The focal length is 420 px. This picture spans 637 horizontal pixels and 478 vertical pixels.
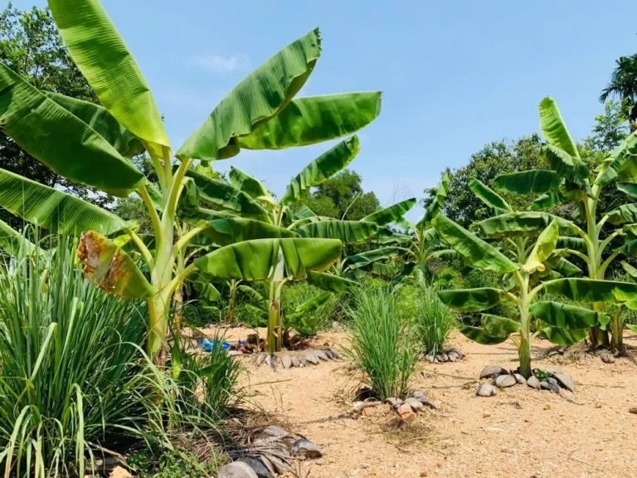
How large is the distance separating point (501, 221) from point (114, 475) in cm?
684

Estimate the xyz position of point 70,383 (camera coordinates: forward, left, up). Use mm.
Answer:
(2424, 1424, -830)

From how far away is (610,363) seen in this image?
7020mm

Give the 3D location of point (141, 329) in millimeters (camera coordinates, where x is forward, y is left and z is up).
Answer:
(3277, 1373, -698)

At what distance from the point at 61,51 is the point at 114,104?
492 inches

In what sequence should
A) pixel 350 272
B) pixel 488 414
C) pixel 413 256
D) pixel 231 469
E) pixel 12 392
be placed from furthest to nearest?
pixel 413 256 → pixel 350 272 → pixel 488 414 → pixel 231 469 → pixel 12 392

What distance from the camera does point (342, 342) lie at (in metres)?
9.66

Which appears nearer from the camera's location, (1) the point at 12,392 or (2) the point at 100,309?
(1) the point at 12,392

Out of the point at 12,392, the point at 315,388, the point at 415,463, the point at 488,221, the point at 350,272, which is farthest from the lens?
the point at 350,272

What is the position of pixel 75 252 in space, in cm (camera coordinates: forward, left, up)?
(304, 175, -10)

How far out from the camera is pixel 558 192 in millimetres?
8477

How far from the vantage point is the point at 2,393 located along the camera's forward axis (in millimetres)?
2326

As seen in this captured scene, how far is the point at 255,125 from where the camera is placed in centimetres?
338

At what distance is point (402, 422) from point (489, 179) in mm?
16932

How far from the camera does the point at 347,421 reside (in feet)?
14.8

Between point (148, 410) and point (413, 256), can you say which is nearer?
point (148, 410)

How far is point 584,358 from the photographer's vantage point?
7.24m

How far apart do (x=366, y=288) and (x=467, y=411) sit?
260 centimetres

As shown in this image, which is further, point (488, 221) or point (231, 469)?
point (488, 221)

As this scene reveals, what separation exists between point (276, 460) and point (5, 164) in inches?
485

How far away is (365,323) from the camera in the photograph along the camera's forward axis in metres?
4.96

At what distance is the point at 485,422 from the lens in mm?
4430

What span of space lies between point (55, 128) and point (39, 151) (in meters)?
0.23
